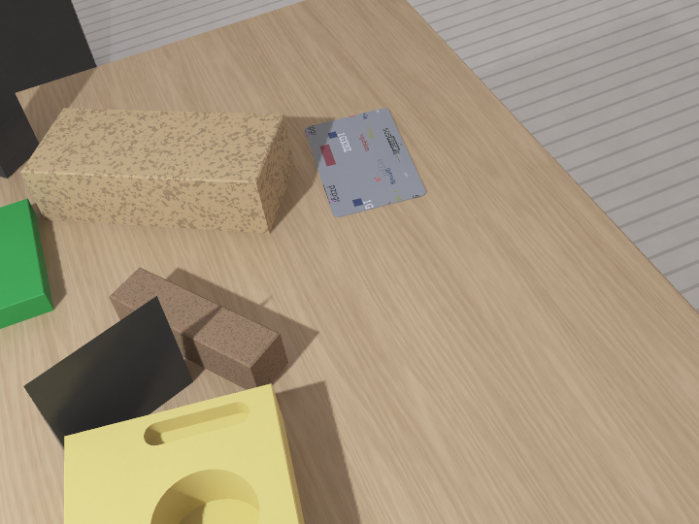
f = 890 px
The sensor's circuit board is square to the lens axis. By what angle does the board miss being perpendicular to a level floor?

~46 degrees.

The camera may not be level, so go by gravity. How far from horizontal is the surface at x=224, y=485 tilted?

~90 degrees.

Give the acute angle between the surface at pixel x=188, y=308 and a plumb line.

~90 degrees.

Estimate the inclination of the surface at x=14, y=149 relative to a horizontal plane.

~90 degrees.

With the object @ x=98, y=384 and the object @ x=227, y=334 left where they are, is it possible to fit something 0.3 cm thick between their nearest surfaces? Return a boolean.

True

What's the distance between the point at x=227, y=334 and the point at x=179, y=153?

~12.5 cm.

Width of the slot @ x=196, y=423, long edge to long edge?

~1.2 cm.

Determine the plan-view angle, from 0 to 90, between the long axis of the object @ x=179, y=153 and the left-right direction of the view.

~12 degrees.

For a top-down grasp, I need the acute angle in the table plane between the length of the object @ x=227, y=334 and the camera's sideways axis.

~34 degrees.

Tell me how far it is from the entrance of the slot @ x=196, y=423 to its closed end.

~0.8 cm.

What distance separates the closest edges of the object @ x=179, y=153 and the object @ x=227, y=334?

~5.1 cm.

